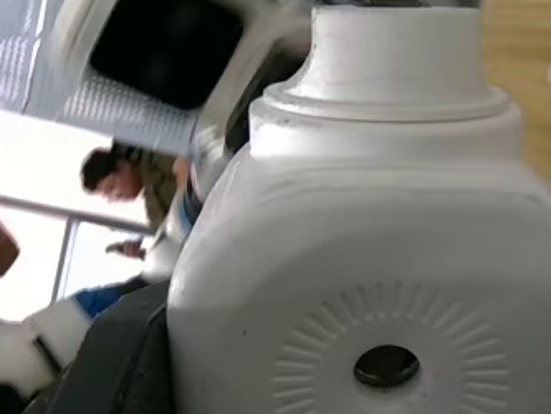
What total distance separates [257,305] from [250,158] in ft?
0.07

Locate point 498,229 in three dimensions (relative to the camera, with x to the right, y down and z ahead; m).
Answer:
(0.025, 0.003, 0.070)

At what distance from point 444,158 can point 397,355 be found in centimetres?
2.6

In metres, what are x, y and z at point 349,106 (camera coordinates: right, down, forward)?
(0.009, -0.012, 0.075)

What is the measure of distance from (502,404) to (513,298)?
0.049 feet

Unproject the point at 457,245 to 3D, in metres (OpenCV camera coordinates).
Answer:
(0.021, 0.004, 0.071)

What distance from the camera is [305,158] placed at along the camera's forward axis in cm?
7.8

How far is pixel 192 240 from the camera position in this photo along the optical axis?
80 millimetres

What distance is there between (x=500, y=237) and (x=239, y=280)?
30 mm

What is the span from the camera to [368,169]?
74mm

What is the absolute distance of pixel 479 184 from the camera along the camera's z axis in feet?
0.23

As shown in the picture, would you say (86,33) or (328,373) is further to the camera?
(86,33)

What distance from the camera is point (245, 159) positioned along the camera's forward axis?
8.6cm

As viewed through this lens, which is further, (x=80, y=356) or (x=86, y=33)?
(x=86, y=33)

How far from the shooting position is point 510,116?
7.7 cm

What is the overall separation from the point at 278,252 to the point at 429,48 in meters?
0.03

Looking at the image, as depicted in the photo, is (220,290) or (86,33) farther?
(86,33)

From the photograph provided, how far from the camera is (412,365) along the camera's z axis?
0.08m

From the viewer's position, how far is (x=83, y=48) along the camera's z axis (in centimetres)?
20.7

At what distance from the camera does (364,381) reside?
0.268 feet
